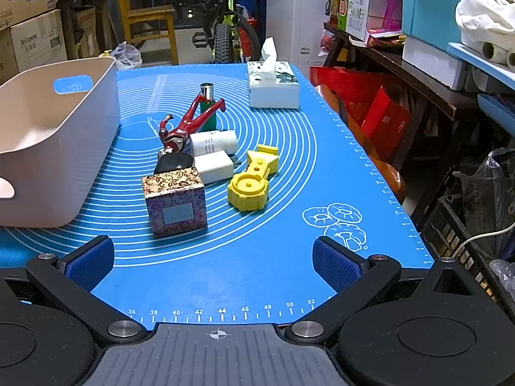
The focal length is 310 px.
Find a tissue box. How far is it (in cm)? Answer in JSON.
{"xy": [281, 92], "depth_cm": 52.9}
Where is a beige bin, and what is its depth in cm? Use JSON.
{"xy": [22, 159], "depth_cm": 24.8}
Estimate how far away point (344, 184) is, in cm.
37.5
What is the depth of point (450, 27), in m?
0.560
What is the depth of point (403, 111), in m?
0.842
